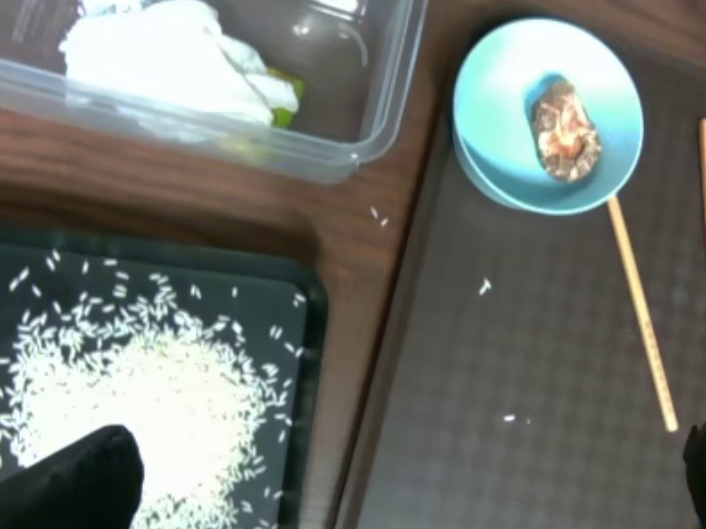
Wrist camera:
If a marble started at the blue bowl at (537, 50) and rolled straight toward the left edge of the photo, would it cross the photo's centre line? Yes.
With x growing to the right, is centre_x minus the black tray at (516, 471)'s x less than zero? Yes.
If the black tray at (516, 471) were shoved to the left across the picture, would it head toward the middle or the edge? The middle.
